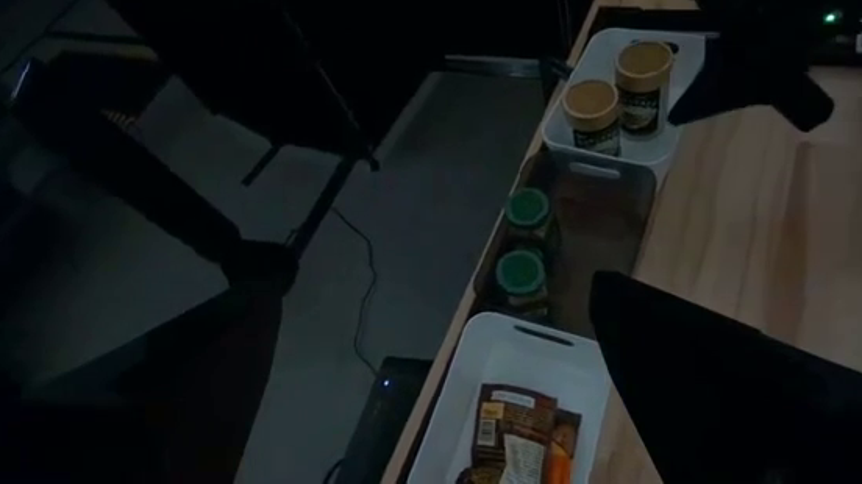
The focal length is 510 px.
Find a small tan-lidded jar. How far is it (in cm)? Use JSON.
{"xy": [591, 96], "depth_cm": 55.2}
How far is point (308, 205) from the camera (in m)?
2.043
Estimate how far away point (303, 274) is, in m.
1.863
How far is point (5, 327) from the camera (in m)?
2.286
